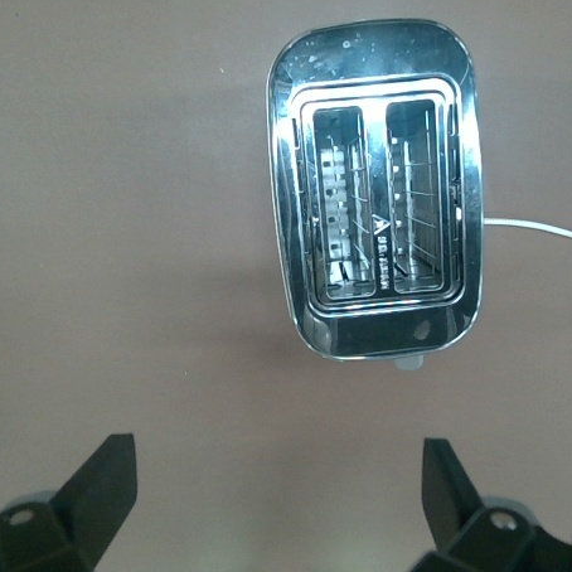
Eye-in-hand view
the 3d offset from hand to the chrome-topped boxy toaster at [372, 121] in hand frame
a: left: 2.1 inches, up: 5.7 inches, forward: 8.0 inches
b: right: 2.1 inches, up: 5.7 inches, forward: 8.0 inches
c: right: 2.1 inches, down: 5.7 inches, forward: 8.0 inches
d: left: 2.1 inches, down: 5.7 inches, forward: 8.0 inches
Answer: b
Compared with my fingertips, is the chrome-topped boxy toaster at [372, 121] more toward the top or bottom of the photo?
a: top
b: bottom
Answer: a
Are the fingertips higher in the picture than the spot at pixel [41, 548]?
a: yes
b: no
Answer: a
